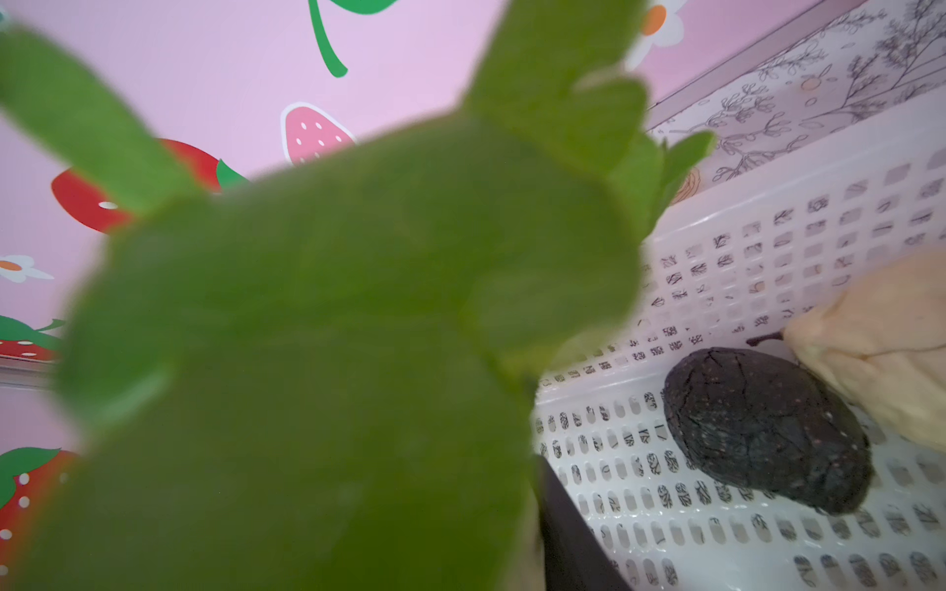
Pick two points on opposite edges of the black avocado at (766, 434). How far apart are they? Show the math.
Physical size ≈ 5.6 cm
Edge pixels: (751, 489), (788, 361)
Size in the image = √((788 − 751)² + (489 − 361)²) = 133 px
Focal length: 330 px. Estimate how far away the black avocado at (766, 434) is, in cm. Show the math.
Depth = focal length × physical size / size in the image = 330 × 5.6 / 133 = 13.9 cm
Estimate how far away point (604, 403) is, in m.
0.23
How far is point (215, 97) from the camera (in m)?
0.26
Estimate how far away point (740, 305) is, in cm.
17.3
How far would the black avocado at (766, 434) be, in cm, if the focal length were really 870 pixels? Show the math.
Depth = focal length × physical size / size in the image = 870 × 5.6 / 133 = 36.6 cm
